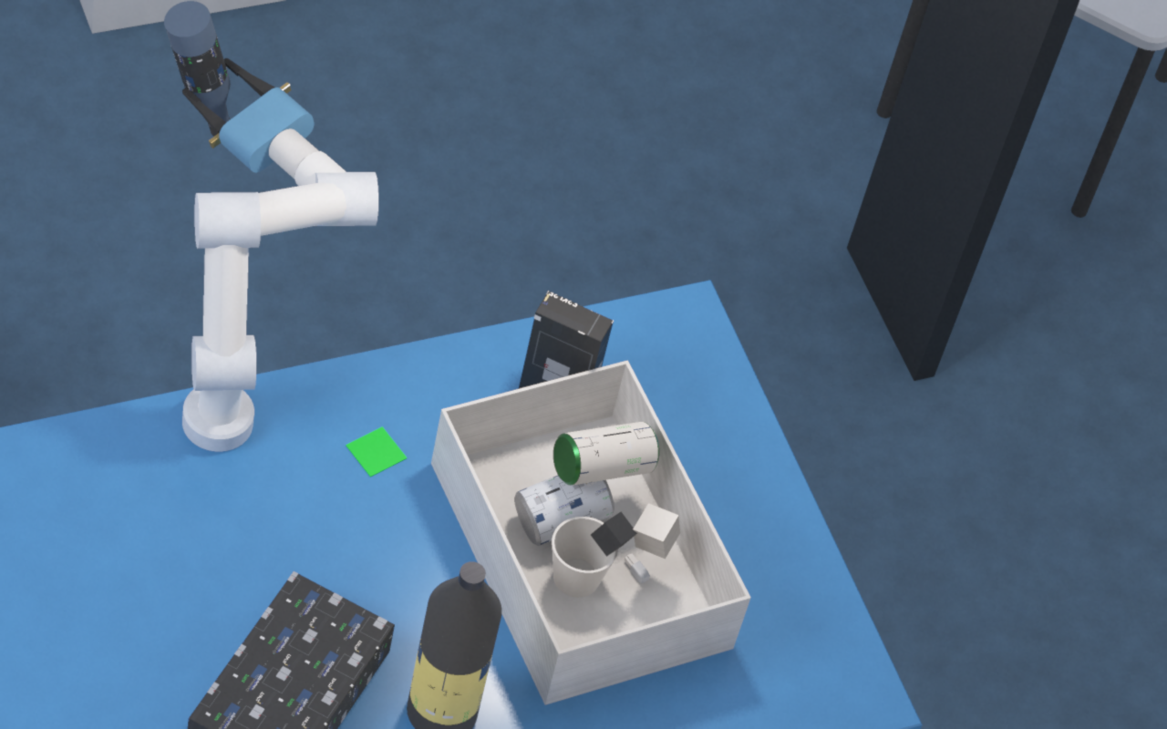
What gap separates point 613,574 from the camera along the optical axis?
431.4 centimetres

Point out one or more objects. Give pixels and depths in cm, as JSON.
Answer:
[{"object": "can", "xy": [560, 506], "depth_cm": 427.4}, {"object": "block", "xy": [656, 530], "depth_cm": 422.2}]

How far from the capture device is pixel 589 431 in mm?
4251

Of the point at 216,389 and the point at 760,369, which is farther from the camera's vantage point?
the point at 760,369

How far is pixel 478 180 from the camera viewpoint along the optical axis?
5.693 m

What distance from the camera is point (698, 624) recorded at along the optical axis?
13.724 feet

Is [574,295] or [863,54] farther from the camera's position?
[863,54]

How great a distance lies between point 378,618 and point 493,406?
337 millimetres

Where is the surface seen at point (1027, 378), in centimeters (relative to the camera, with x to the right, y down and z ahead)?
(73.5, 2.3, 561.4)

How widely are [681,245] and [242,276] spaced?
5.237ft

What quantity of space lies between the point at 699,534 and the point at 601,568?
0.132 metres

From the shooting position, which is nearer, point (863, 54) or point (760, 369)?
point (760, 369)

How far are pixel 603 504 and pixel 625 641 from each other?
8.78 inches

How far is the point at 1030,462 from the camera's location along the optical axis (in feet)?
18.080

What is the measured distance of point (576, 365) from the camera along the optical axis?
436.8 centimetres

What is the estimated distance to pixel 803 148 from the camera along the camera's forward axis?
5843 mm

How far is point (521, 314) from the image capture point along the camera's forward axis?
553.7 cm

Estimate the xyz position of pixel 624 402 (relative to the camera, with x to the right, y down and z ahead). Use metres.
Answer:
(0.053, 0.049, 4.409)
